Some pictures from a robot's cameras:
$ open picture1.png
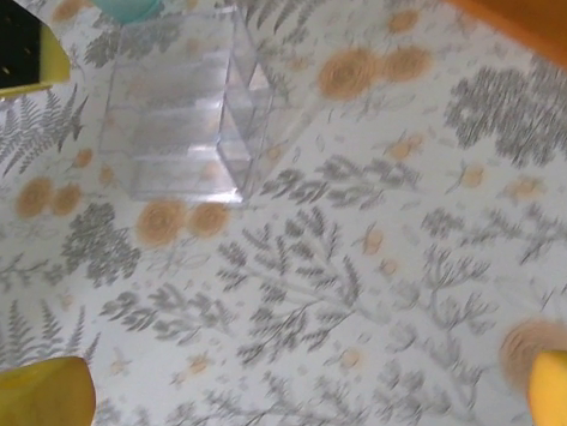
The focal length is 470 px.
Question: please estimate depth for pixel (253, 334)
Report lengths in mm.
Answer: 287 millimetres.

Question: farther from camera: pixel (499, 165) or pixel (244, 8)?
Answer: Pixel (244, 8).

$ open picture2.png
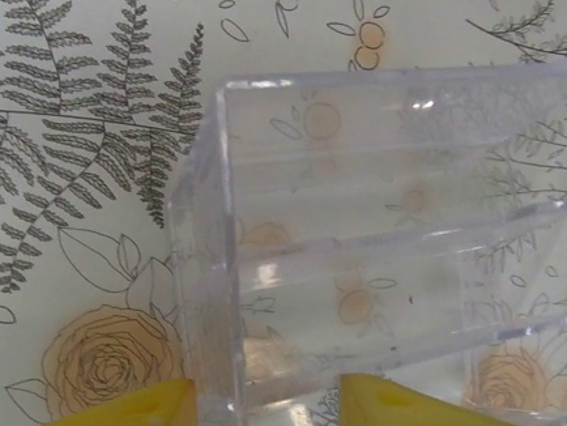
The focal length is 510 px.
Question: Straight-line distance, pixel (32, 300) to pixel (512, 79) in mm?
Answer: 184 millimetres.

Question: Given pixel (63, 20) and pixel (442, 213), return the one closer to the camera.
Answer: Pixel (63, 20).

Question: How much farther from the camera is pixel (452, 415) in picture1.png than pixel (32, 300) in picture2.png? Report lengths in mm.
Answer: 90 millimetres.

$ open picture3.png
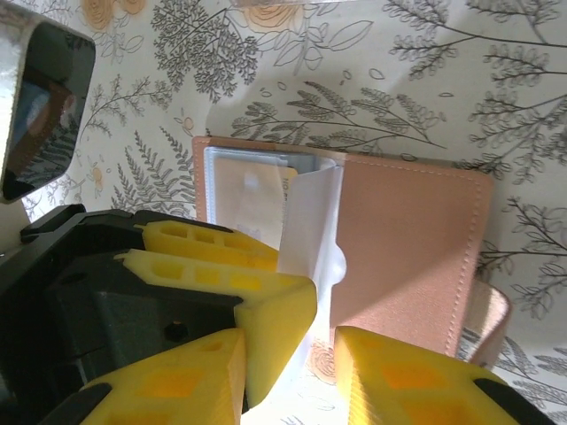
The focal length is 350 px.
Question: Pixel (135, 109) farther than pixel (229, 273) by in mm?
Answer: 129 millimetres.

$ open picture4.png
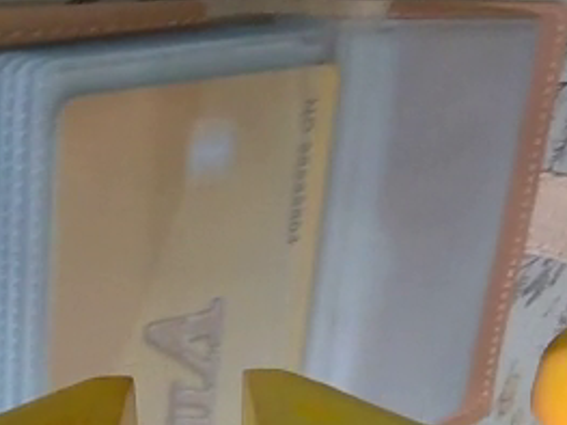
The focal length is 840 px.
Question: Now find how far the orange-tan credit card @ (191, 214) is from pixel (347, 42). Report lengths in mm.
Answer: 41 millimetres.

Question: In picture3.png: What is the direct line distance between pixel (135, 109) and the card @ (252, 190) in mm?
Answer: 123 millimetres.

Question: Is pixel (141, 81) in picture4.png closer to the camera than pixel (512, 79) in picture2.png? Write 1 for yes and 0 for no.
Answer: 1

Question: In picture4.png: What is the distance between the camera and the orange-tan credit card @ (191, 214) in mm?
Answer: 120 millimetres.

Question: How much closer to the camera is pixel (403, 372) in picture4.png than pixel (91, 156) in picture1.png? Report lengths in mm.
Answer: 218 millimetres.

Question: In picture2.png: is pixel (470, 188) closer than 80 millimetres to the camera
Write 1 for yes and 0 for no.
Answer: 0

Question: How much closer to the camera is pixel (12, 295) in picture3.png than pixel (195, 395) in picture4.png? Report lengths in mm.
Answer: 55 millimetres.

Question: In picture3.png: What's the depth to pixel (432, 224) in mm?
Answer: 129 millimetres.

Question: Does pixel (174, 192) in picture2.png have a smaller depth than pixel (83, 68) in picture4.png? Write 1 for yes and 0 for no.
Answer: 0

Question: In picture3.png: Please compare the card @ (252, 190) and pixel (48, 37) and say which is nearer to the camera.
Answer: Pixel (48, 37).

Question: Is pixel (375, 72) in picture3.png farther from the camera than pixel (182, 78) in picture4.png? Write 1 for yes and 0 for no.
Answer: 1

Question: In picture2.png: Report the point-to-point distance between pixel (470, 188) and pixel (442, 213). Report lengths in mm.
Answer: 15 millimetres.

